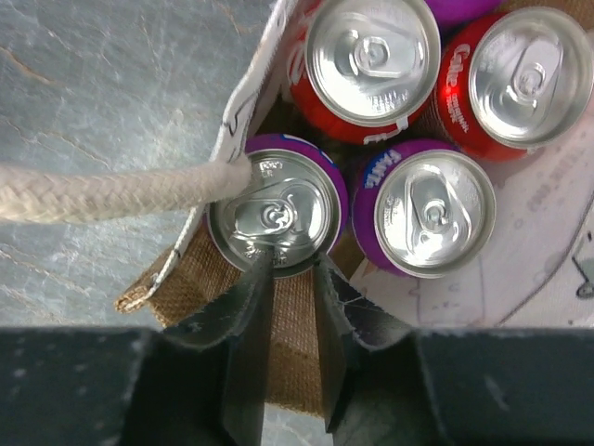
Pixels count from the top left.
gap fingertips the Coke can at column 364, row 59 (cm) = 8.5
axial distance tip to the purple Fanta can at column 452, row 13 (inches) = 2.8
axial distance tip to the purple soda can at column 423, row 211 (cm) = 1.8
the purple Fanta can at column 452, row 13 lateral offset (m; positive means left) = -0.063
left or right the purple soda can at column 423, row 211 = right
